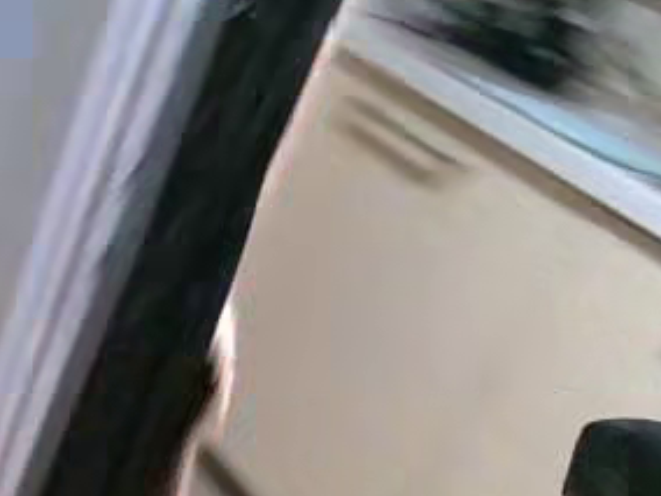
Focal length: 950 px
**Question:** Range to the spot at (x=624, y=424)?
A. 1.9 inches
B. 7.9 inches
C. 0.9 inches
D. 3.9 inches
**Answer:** D

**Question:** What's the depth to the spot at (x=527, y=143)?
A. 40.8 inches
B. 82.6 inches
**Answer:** A

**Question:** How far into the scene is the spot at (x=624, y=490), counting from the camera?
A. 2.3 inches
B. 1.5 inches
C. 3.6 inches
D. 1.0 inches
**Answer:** C

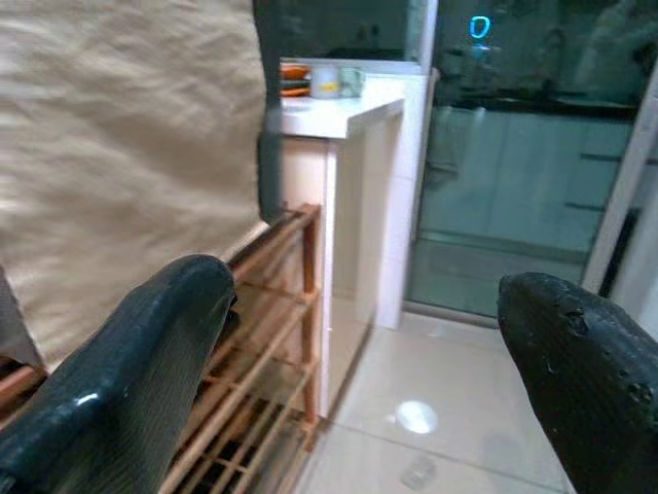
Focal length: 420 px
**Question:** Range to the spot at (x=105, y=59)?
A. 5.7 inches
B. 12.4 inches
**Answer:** B

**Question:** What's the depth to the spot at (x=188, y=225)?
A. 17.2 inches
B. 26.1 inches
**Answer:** A

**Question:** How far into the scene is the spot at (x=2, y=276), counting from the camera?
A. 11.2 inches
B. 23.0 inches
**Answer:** A

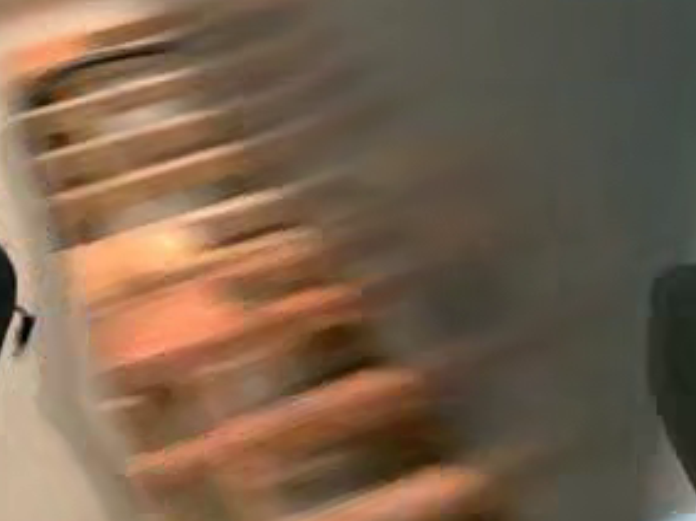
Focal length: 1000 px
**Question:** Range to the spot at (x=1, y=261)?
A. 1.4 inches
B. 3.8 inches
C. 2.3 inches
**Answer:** B

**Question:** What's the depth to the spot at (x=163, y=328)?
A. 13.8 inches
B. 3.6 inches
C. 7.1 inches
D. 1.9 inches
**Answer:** A

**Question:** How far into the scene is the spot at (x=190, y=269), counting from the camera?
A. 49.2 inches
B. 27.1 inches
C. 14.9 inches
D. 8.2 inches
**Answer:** C

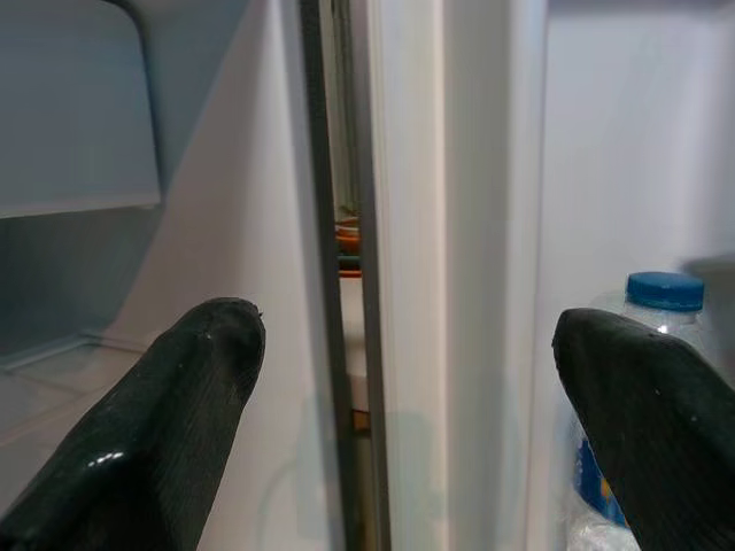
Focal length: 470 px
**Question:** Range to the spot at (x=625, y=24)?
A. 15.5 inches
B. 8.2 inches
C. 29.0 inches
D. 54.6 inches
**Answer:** B

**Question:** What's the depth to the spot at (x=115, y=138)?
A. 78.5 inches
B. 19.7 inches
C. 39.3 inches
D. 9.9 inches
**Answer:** D

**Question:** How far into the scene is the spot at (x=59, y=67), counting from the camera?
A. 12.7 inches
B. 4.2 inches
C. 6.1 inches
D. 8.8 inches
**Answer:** D

